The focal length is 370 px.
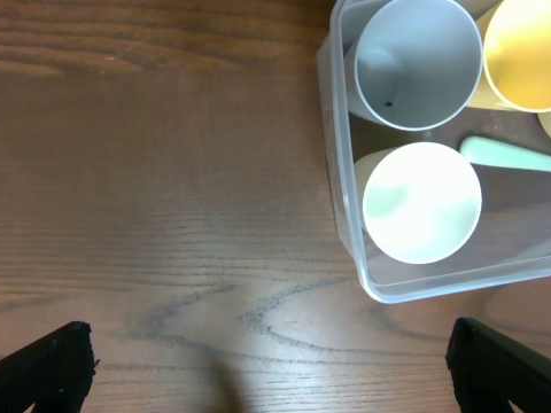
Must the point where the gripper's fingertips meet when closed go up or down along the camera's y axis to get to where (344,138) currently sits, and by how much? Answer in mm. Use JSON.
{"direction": "up", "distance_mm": 72}

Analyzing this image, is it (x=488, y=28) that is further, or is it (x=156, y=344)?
(x=156, y=344)

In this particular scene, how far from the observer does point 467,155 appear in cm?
31.5

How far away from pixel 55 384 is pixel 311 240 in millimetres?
258

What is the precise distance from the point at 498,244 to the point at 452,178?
15.1cm

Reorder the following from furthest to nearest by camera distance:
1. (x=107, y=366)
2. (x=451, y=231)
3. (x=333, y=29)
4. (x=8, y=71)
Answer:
(x=107, y=366) → (x=8, y=71) → (x=451, y=231) → (x=333, y=29)

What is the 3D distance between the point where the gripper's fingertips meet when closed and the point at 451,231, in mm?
186

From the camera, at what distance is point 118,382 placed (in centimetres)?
33.2

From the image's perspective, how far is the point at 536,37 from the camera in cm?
24.4

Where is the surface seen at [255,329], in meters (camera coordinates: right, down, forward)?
(-0.018, 0.111, 0.335)

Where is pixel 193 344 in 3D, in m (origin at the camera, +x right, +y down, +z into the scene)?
(-0.074, 0.124, 0.332)

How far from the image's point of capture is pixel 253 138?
0.303m

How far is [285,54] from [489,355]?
0.868 ft

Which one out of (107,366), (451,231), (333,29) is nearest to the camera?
(333,29)

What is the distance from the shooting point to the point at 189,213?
31.0 cm

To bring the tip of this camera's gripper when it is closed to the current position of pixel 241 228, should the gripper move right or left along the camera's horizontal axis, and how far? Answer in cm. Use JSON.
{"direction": "left", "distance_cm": 2.5}

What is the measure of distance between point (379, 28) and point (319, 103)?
7.4 centimetres

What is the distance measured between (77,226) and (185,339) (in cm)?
13.5

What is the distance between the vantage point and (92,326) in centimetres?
32.0

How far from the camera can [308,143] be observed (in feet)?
1.011

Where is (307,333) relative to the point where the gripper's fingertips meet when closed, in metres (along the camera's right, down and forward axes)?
(0.032, 0.082, 0.245)

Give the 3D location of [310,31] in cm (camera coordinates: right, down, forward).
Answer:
(2.7, -13.7, 29.2)

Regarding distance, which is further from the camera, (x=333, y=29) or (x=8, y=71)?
(x=8, y=71)

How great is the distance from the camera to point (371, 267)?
0.244 m

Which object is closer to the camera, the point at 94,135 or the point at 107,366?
the point at 94,135

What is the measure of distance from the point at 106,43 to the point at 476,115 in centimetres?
30.3

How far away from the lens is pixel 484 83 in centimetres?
22.5
